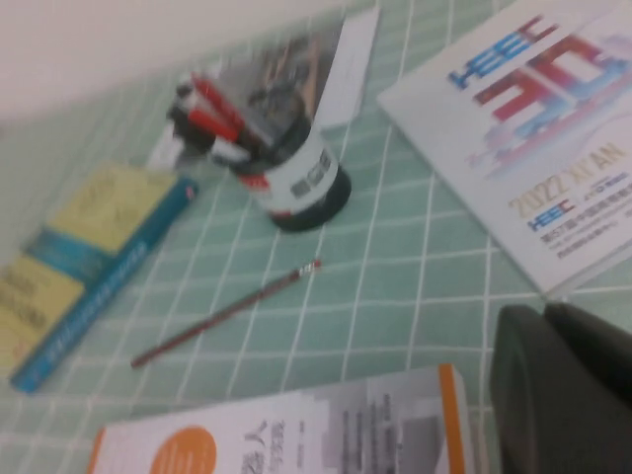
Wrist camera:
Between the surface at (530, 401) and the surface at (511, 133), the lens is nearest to the surface at (530, 401).
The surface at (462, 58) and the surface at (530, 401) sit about 52.5 cm from each other.
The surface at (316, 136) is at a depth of 49.4 cm.
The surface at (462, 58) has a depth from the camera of 56.4 cm.
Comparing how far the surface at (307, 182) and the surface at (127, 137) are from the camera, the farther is the surface at (127, 137).
